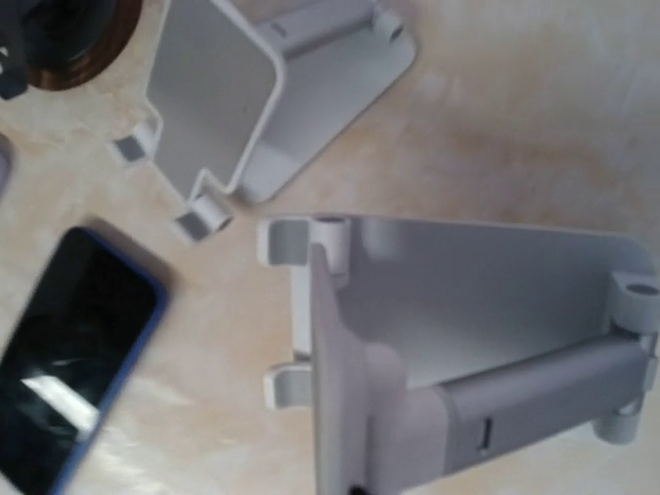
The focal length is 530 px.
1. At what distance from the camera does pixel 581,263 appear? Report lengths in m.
0.15 m or so.
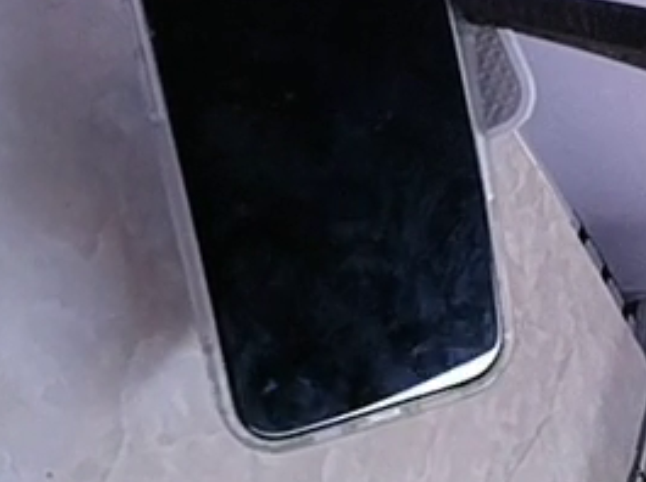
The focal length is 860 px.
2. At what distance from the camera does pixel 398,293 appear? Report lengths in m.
0.20 m or so.
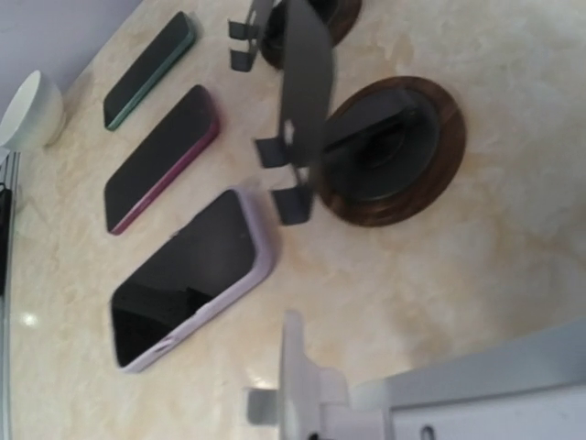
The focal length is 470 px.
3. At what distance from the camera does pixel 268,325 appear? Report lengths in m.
0.27 m or so.
